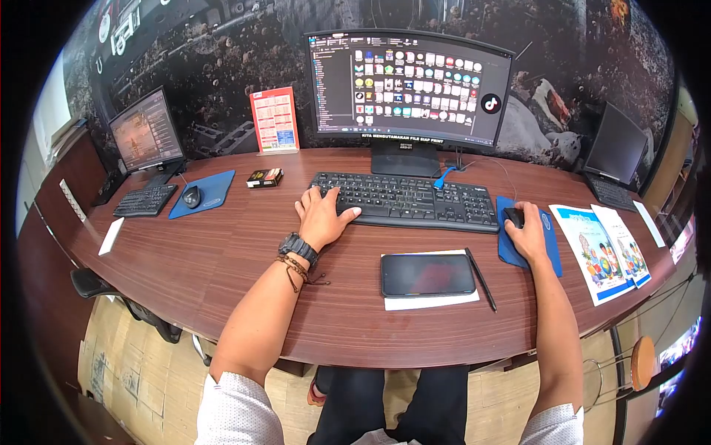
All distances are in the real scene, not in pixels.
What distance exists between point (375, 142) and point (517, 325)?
0.627 metres

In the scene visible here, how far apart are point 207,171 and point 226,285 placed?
0.498 metres

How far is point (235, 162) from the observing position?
2.208ft

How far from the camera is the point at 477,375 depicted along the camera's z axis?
82.7 centimetres

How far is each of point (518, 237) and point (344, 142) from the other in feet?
1.903

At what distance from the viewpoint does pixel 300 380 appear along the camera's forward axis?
837mm

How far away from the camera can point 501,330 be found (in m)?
0.295

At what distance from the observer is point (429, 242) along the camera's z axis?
0.428m

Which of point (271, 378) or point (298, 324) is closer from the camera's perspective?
point (298, 324)

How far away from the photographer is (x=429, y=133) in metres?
0.543

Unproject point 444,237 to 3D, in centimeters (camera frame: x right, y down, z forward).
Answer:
(15.5, 2.8, 43.1)

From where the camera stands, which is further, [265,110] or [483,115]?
[265,110]

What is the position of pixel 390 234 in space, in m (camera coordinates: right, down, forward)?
(0.047, 0.021, 0.440)

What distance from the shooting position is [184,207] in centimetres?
49.9

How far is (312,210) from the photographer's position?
1.323 feet

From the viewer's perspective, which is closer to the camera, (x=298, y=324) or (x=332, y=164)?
(x=298, y=324)

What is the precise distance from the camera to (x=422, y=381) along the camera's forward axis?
1.650 feet

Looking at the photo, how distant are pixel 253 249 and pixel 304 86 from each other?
484mm

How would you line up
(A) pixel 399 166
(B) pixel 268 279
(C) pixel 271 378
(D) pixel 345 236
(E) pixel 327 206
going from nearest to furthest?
(B) pixel 268 279
(E) pixel 327 206
(D) pixel 345 236
(A) pixel 399 166
(C) pixel 271 378

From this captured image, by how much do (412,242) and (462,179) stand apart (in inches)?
10.49

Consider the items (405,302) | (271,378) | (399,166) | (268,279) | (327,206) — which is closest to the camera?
(268,279)

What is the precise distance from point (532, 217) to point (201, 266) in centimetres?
70.1

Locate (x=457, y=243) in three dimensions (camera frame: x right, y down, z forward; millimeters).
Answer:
(181, 39, 424)
